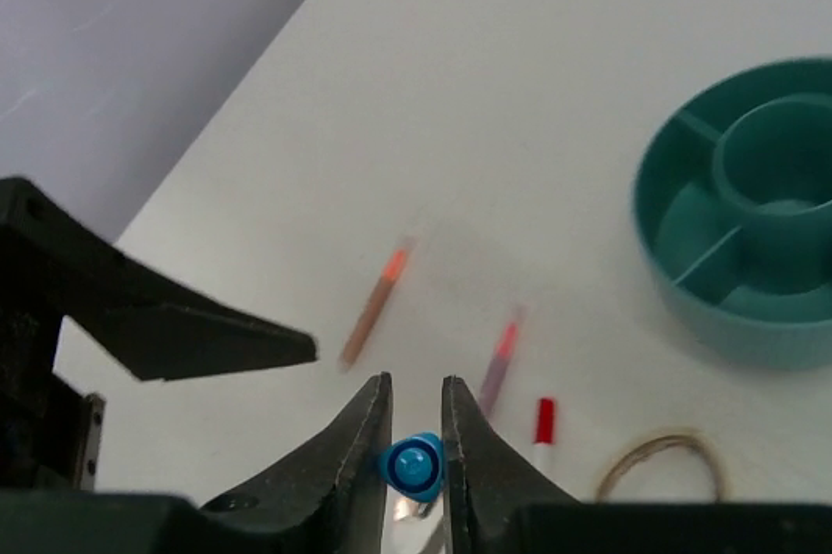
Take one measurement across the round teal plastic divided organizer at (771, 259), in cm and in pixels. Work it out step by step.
True size ~ 16.1 cm
Edges: (788, 61), (788, 367)
Size in pixels = 367 - 61 = 306 px
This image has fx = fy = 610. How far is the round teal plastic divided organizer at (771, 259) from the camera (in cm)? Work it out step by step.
Depth = focal length * true size / size in pixels = 610 * 16.1 / 306 = 32.1 cm
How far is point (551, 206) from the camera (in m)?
0.462
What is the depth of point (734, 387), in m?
0.361
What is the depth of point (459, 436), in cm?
10.4
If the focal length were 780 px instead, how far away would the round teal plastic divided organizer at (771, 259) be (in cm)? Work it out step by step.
Depth = focal length * true size / size in pixels = 780 * 16.1 / 306 = 41.0 cm
